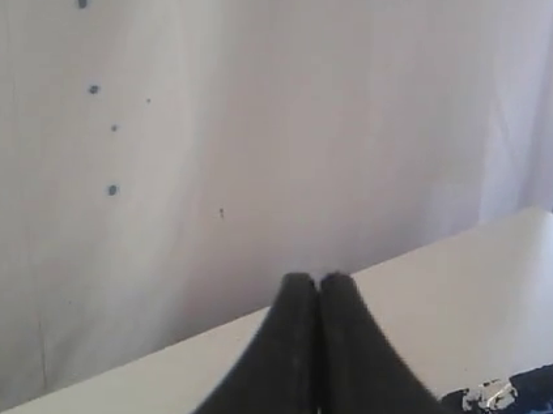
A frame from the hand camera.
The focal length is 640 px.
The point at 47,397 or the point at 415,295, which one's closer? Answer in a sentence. Of the two, the point at 415,295 and the point at 47,397, the one nearest the camera is the point at 47,397.
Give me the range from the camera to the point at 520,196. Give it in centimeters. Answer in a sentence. The point at 520,196 is at a depth of 101.4 centimetres.
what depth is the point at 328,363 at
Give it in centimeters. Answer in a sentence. The z-distance from the camera to the point at 328,363 is 9.0 centimetres.
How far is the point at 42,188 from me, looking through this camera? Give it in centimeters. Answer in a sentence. Along the camera's viewing axis, the point at 42,188 is 59.0 centimetres out.
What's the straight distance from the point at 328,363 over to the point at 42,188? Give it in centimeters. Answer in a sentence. The estimated distance from the point at 42,188 to the point at 328,363 is 54.6 centimetres.
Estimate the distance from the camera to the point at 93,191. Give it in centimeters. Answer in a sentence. In this image, the depth of the point at 93,191 is roughly 61.7 centimetres.
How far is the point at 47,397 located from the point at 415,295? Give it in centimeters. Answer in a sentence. Measured point to point, the point at 47,397 and the point at 415,295 are 40.3 centimetres apart.
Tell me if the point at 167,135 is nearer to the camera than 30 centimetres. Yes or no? no
